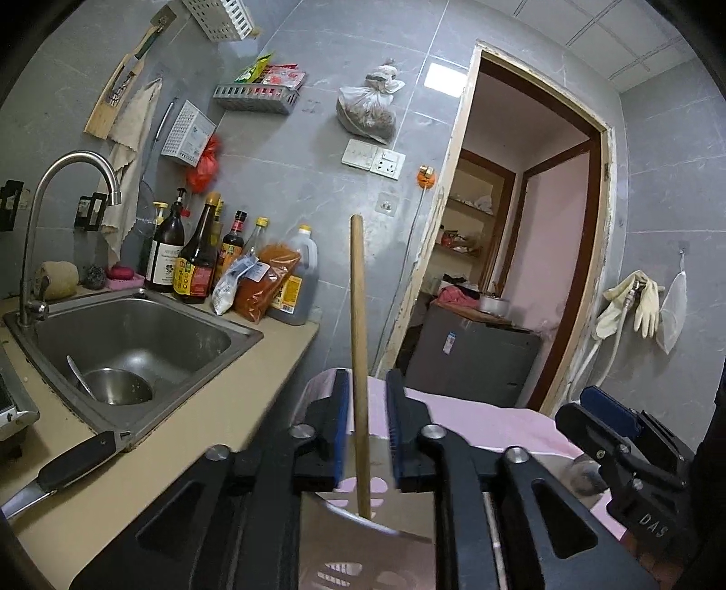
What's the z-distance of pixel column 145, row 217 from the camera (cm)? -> approx. 53.6 centimeters
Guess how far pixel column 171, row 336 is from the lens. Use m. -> approx. 0.503 meters
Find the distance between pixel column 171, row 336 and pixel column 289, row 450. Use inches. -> approx. 23.3 inches
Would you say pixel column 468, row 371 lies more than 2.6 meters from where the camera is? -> no
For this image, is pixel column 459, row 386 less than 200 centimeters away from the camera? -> yes
